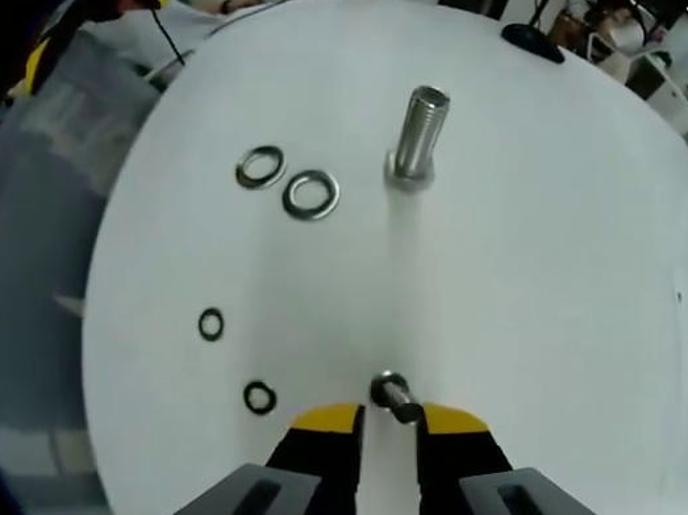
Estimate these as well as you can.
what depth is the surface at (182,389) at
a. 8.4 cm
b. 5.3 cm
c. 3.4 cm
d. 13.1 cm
d. 13.1 cm
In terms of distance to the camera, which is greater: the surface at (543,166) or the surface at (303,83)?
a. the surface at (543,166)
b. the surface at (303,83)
b. the surface at (303,83)
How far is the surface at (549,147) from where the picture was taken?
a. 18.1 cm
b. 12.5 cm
a. 18.1 cm
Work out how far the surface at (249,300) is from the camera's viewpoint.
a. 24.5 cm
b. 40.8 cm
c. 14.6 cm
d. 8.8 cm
c. 14.6 cm
